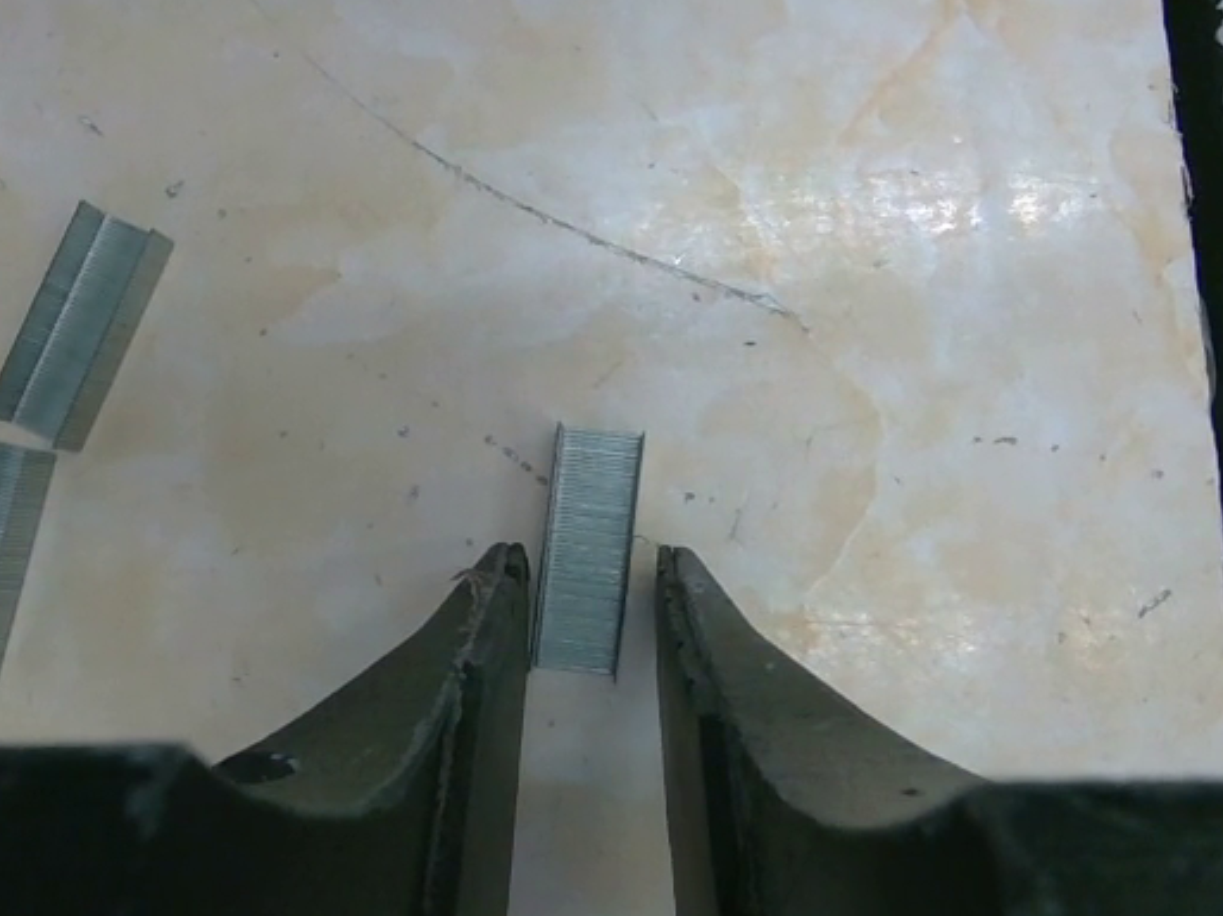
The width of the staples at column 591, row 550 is 13 mm.
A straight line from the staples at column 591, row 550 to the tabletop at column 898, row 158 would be 76 mm long.
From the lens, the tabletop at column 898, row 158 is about 157 mm away.
